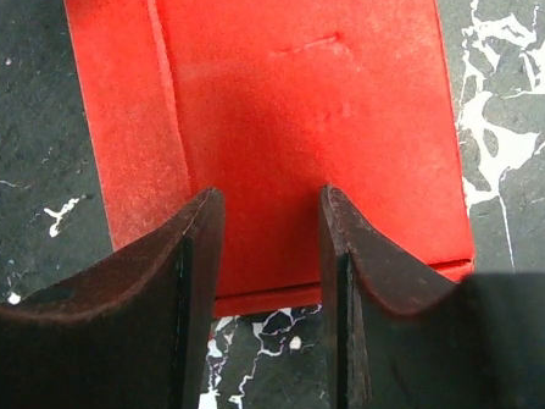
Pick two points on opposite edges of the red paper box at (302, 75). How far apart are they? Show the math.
Actual size ~ 10.2 cm
Endpoints: (87, 112), (442, 51)
Size in the image = sqrt((442 - 87)**2 + (112 - 51)**2) = 360 px
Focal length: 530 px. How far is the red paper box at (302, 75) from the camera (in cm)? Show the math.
Depth = focal length * actual size / size in the image = 530 * 10.2 / 360 = 15.0 cm
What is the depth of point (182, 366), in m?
0.096
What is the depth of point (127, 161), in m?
0.152
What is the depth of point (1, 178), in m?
0.179
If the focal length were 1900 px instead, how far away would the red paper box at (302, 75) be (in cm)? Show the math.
Depth = focal length * actual size / size in the image = 1900 * 10.2 / 360 = 53.8 cm
